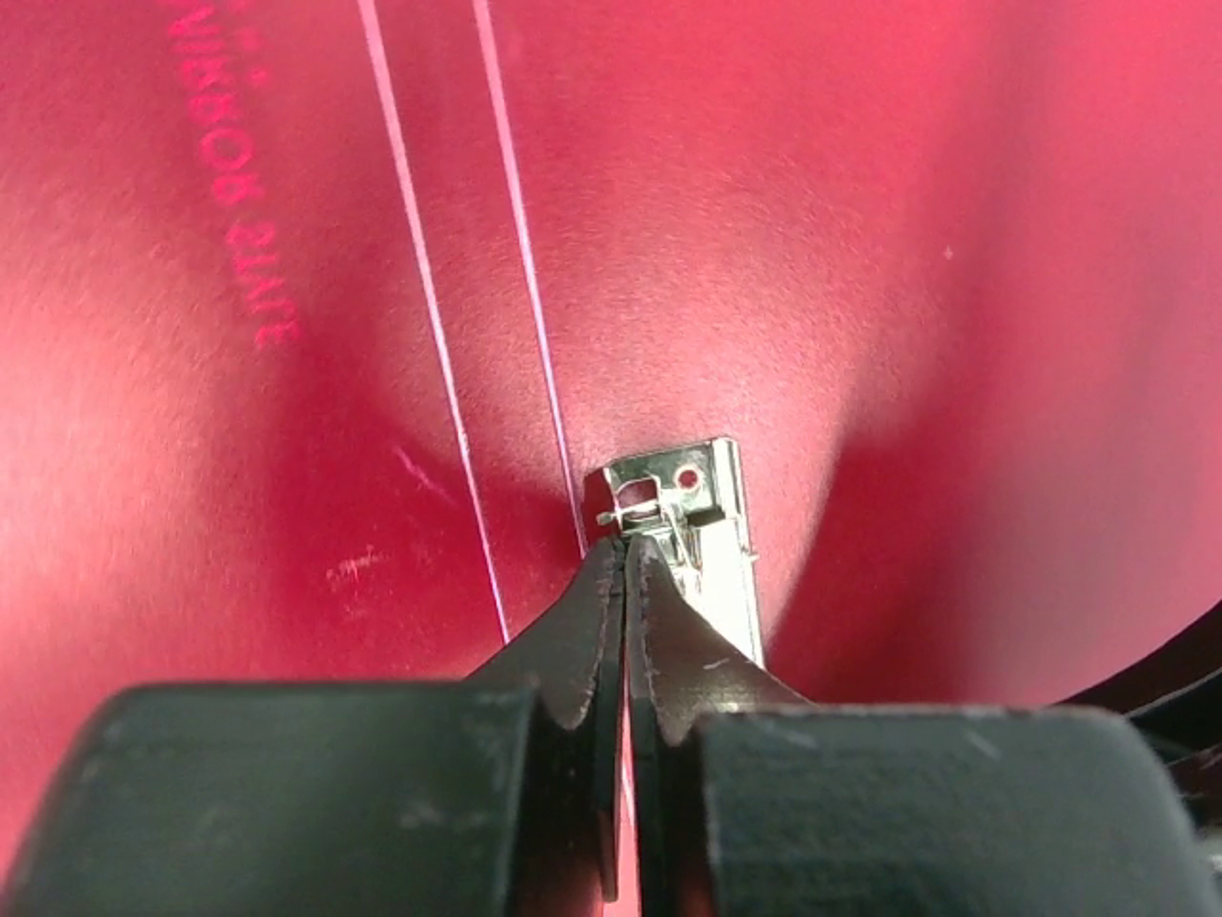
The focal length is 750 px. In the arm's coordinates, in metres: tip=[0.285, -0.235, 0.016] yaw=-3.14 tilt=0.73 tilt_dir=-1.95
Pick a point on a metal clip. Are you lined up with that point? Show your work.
Metal clip: pixel (680, 497)
Spot straight below the gripper: (621, 551)
Error right in the picture ≈ 0.009 m
Error up in the picture ≈ 0.012 m
Picture right, in the arm's axes = (cos(yaw), sin(yaw)) = (cos(-3.14), sin(-3.14)) = (-1.000, -0.002)
Picture up, in the arm's axes = (-sin(yaw), cos(yaw)) = (0.002, -1.000)
Move = error right * picture right + error up * picture up = 0.009 * (-1.000, -0.002) + 0.012 * (0.002, -1.000) = (-0.009, -0.012) m
Target = tip + move = (0.285, -0.235) + (-0.009, -0.012) = (0.276, -0.247) m
Length of the move = sqrt((-0.009)^2 + (-0.012)^2) = 0.015 m
Lined up (within 0.02 m)? 0.015 < 0.02, so yes
